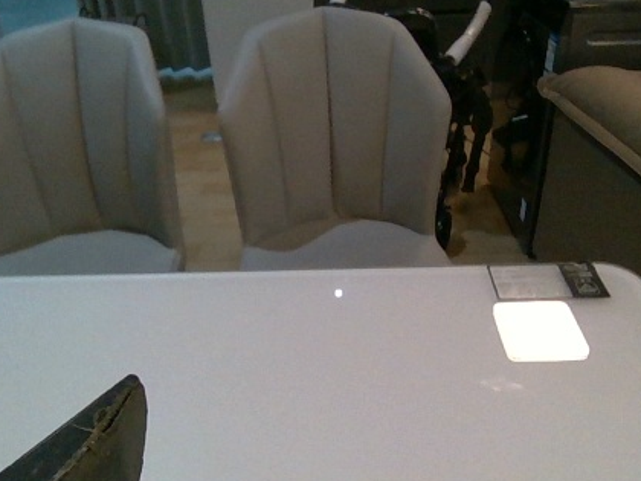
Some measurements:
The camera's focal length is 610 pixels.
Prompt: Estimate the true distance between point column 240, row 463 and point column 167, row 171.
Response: about 82.7 centimetres

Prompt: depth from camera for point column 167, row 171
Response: about 125.5 centimetres

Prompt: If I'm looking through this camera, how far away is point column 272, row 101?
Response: about 116.7 centimetres

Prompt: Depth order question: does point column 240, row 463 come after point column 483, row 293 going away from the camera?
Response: no

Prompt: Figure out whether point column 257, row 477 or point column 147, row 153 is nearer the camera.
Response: point column 257, row 477

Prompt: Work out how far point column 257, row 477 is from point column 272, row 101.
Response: about 79.6 centimetres

